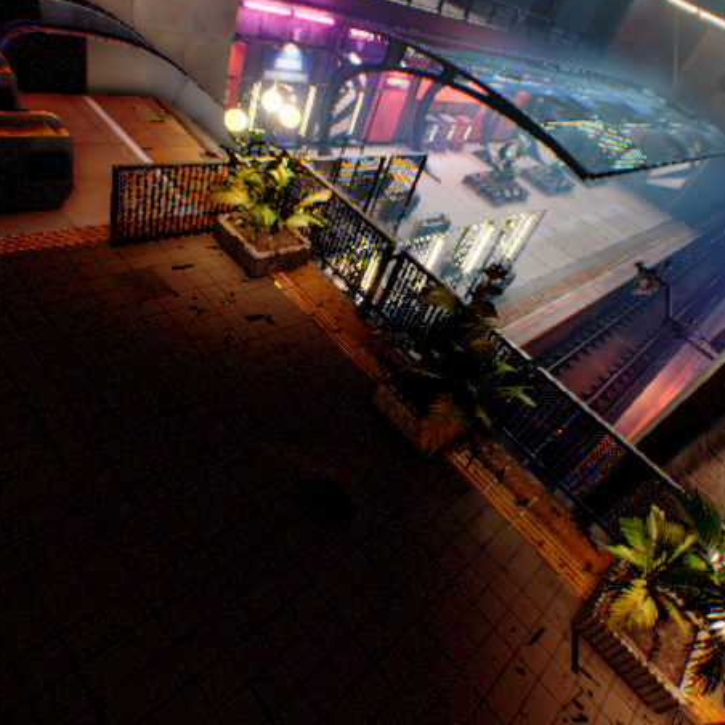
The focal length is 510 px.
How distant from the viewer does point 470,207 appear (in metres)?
27.9

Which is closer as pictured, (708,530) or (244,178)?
(708,530)

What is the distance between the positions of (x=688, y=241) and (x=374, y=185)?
37344 mm

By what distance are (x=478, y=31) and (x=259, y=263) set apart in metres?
28.6

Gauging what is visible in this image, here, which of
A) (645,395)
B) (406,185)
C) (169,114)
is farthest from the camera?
(406,185)

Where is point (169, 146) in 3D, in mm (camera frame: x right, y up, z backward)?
(-3486, 3965, -9500)

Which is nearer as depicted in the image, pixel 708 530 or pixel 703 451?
pixel 708 530

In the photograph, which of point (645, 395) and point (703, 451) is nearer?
point (703, 451)

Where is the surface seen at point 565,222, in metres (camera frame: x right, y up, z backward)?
(12.93, 8.97, -31.23)

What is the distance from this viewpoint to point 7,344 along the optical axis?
5665 millimetres

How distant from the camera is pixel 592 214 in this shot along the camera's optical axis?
3411 cm

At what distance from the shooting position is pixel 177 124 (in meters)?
10.2

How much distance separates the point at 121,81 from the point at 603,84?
34450 mm

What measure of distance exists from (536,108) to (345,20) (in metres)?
22.2

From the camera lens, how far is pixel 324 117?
23814 mm

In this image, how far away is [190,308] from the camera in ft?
22.4

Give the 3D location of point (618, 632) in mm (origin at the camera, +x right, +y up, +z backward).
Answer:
(2509, -2621, -4944)

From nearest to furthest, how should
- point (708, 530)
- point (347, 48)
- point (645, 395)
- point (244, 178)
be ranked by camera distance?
point (708, 530) → point (244, 178) → point (645, 395) → point (347, 48)

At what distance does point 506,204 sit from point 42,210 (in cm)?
2727

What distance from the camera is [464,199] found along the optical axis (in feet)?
93.1

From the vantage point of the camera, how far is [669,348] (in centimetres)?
2640

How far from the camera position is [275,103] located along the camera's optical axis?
7.54 m

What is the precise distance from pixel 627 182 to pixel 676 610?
4590 centimetres
